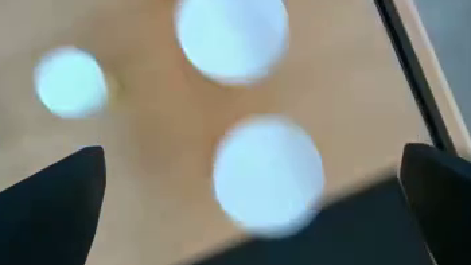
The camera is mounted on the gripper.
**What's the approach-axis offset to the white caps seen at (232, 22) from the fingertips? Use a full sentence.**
Moving straight along its axis, the tool tip reaches the level of the white caps seen at (232, 22) after 80 mm.

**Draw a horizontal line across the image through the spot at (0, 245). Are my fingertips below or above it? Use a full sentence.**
In the image, the fingertips are above the spot at (0, 245).

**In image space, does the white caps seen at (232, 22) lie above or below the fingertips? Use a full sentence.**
The white caps seen at (232, 22) appears above the fingertips in the 2D image.

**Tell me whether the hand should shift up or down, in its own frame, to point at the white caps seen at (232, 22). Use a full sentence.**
For pointing at the white caps seen at (232, 22), the required vertical shift in the gripper frame is up.

